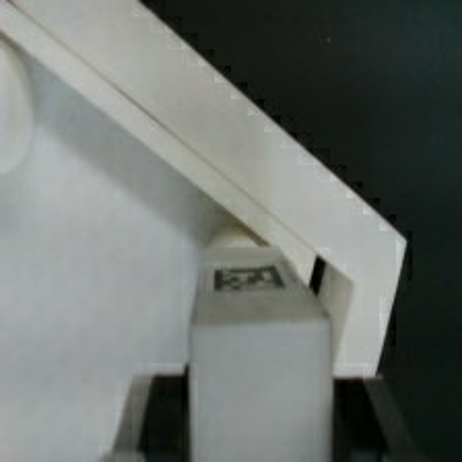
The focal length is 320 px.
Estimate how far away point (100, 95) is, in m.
0.122
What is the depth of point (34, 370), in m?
0.150
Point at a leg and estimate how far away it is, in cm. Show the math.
Location: (258, 361)
Edge pixels: (190, 348), (331, 348)
Size in pixels = 331 − 190 = 141 px
Physical size ≈ 3.0 cm
Depth = focal length × physical size / size in pixels = 320 × 3.0 / 141 = 6.8 cm
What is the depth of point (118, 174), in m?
0.151
